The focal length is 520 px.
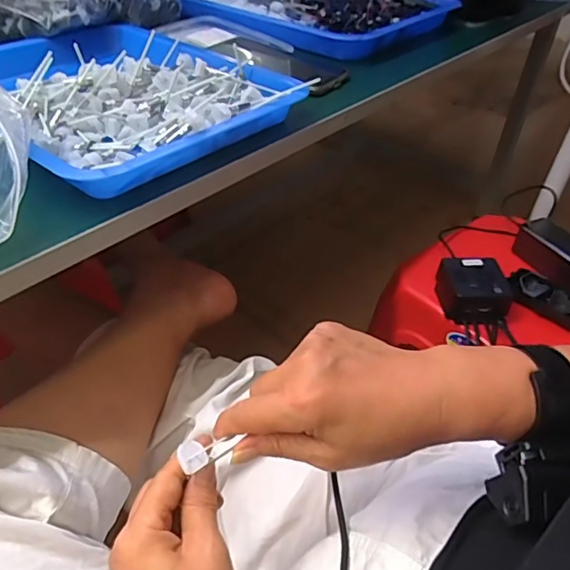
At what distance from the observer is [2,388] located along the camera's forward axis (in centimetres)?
71.8

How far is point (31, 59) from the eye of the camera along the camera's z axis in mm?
582

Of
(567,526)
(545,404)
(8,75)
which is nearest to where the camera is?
(567,526)

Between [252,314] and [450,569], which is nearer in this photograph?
[450,569]

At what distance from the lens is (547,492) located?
28.9 cm

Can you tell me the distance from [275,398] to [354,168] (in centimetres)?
140.8

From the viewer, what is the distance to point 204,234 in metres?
1.334

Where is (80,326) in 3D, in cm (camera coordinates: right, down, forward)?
(-25.6, 5.2, 65.0)

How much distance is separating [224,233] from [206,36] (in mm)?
709

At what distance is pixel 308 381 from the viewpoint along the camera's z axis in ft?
0.958

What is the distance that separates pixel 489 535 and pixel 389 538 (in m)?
0.067

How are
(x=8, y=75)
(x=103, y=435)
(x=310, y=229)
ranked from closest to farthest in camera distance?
(x=103, y=435), (x=8, y=75), (x=310, y=229)

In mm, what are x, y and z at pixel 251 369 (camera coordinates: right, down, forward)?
(-34, 85, 527)

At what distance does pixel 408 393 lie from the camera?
296mm

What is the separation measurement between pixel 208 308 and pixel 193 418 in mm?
135

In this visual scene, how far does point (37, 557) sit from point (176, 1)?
0.690 meters

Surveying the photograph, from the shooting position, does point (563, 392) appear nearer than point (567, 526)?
No

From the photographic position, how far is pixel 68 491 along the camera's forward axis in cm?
37.5

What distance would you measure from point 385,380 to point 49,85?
1.325 feet

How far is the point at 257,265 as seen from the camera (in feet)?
4.490

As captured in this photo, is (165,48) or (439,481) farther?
(165,48)

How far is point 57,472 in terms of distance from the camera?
382mm

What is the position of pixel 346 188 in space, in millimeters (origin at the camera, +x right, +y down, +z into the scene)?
(188, -301, 1629)
